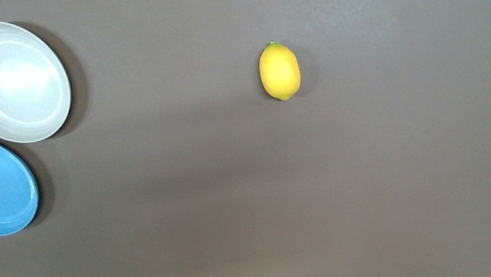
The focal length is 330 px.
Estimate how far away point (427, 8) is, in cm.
51.3
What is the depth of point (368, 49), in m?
0.535
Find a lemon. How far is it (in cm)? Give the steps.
Position in the image: (279, 67)
Endpoints: (279, 44), (279, 99)
Span in the image = 99 − 44 = 55 px
True span ≈ 8.2 cm
Distance from the camera = focal length × true span / span in the image = 330 × 8.2 / 55 = 49.2 cm
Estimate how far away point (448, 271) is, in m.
0.657
